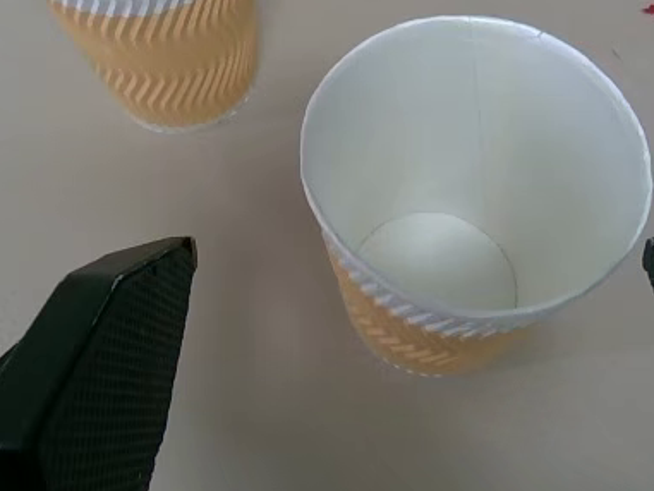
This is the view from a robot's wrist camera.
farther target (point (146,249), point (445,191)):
point (445,191)
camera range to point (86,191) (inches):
9
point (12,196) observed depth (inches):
9
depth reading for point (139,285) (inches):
3
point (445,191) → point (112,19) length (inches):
4
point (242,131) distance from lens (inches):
10
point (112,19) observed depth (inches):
7
